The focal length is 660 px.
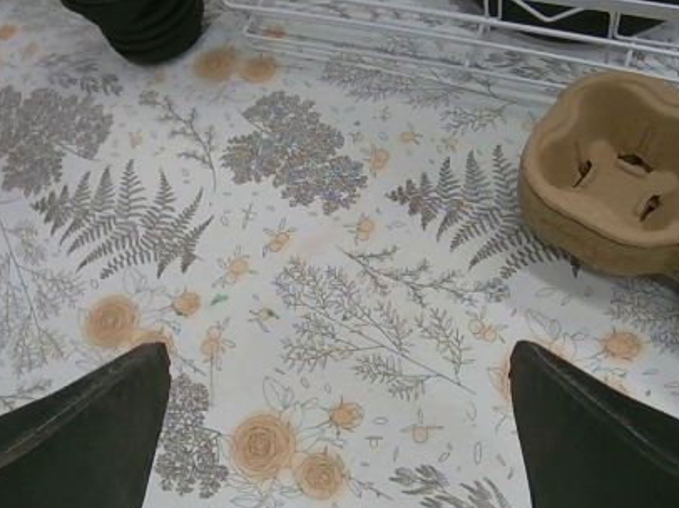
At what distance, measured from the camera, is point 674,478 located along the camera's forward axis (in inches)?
2.94

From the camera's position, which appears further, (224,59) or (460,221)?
(224,59)

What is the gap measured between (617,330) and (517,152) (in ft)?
0.475

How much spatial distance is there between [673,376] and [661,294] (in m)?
0.052

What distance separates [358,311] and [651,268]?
17.8cm

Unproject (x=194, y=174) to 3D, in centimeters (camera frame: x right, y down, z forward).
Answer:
(-11.2, -6.1, 51.1)

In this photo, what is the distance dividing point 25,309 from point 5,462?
1.460 ft

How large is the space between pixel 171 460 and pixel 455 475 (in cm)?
17.6

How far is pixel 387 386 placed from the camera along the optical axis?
407 mm

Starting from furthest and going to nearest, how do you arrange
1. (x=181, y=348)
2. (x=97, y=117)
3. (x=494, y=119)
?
(x=97, y=117), (x=494, y=119), (x=181, y=348)

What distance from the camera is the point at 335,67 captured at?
0.537 m

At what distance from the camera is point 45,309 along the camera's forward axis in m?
0.478

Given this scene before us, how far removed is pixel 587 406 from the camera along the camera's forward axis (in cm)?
10.2

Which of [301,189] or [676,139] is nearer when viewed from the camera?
[676,139]

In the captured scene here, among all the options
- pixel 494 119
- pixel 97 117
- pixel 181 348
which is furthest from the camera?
pixel 97 117

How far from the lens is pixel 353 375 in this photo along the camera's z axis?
0.414 meters

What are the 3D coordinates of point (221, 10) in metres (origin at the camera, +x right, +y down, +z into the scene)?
(-0.106, -0.218, 0.594)

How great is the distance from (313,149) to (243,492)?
25.1 cm

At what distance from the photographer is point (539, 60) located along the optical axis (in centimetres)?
50.3

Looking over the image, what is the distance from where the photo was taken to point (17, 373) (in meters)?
0.458

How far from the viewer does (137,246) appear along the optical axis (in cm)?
49.0

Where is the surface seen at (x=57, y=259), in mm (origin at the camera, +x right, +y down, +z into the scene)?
(-214, 5, 498)
